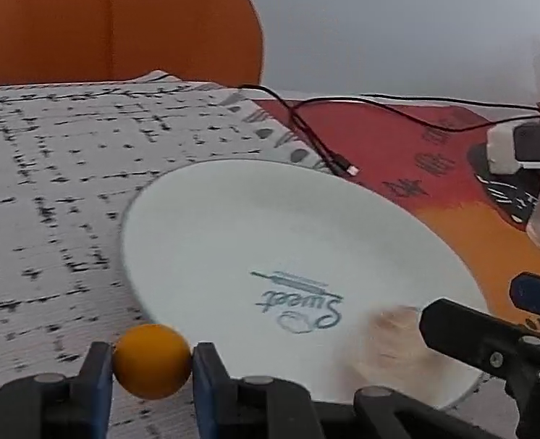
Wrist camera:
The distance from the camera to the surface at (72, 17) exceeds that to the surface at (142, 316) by four hundred six millimetres.
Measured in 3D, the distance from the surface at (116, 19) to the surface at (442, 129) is four hundred eighty-seven millimetres.
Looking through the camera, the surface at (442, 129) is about six hundred eighty-one millimetres away.
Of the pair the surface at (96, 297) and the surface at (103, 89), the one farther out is the surface at (103, 89).
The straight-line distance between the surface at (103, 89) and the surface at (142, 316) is two hundred ninety-four millimetres.
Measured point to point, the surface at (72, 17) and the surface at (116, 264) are five hundred eighteen millimetres apart.
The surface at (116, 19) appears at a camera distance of seven hundred thirty-five millimetres.
